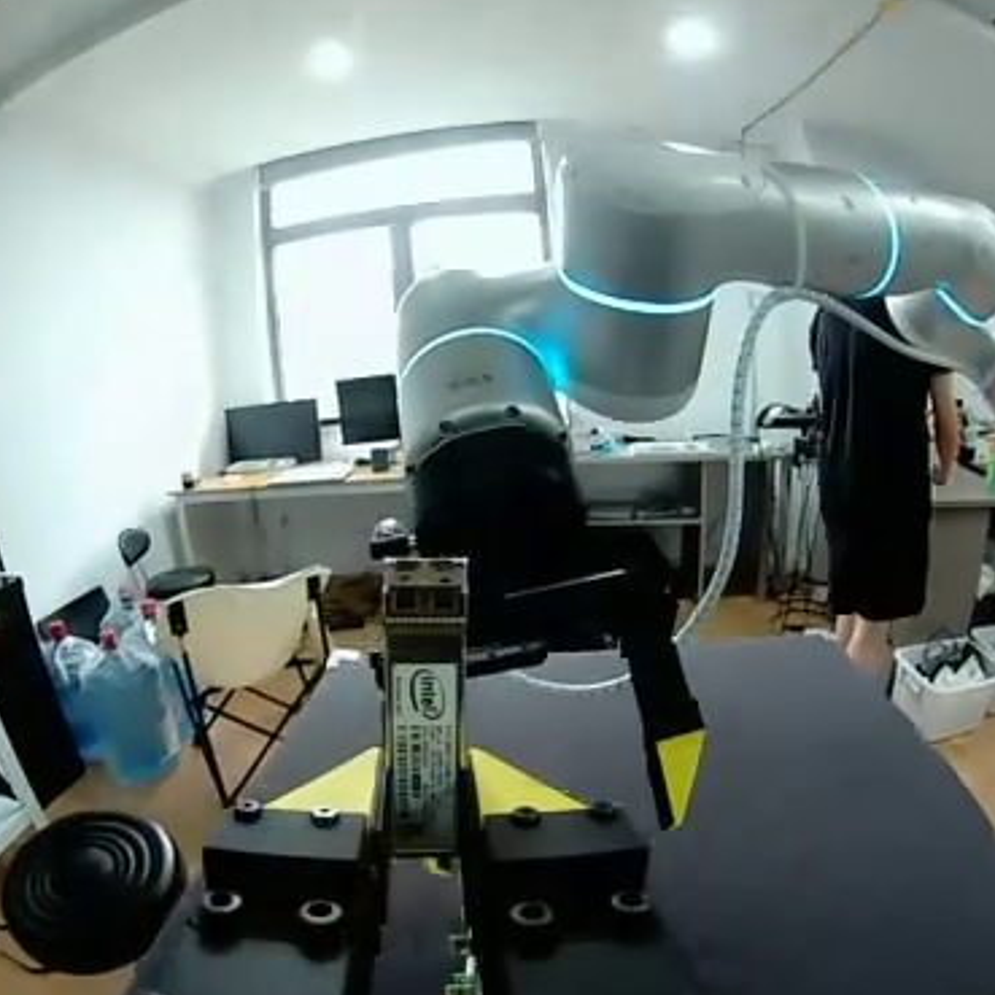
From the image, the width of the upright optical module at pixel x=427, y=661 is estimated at 0.016 meters.
